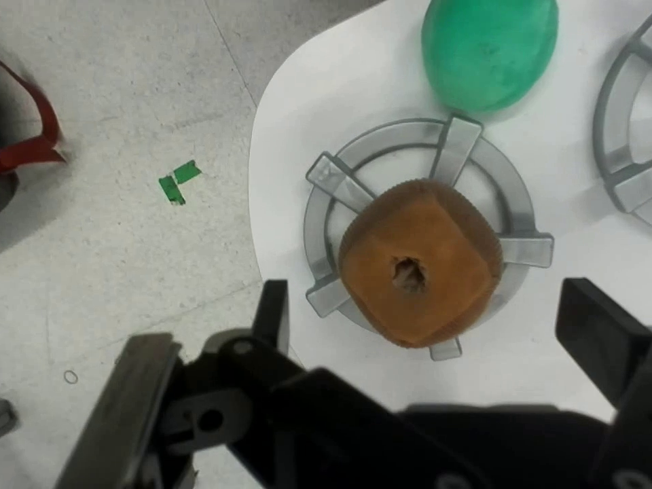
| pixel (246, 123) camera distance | 0.756 meters |
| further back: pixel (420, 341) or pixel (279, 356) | pixel (420, 341) |
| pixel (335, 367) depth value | 0.326 meters |
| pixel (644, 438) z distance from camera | 0.077 meters |
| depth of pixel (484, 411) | 0.096 meters |
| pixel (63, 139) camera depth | 0.813 meters |
